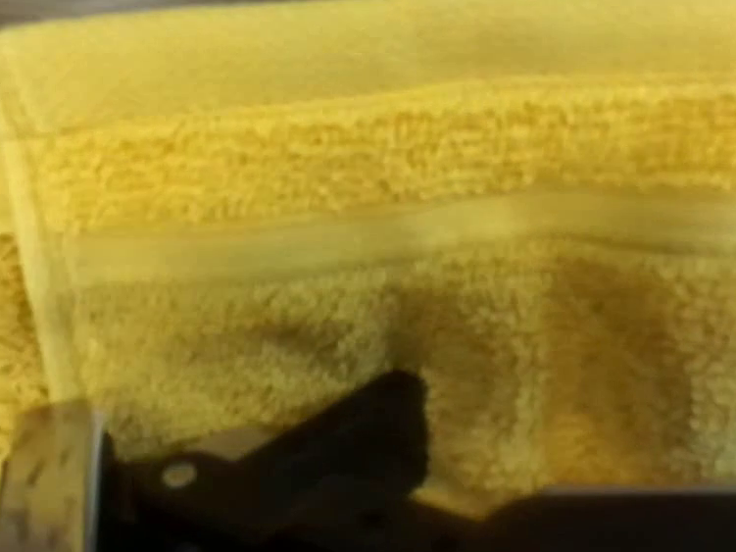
how far pixel 465,220 from pixel 96,64
In centimeters, please. Roughly is fine.
Answer:
6
From the camera, how far is pixel 465,220 in centimeters? Roughly is fine.
Answer:
12
Measure the straight-line distance from pixel 345,119 to pixel 714,226. In centimeters, please. Roughly is fine.
Answer:
6
Is pixel 535,179 at less than 8 centimeters from the camera? (yes/no)
Answer:
No.
Give the depth of pixel 714,226 relative to the camera. In centimeters, please. Roughly is fine.
Answer:
11
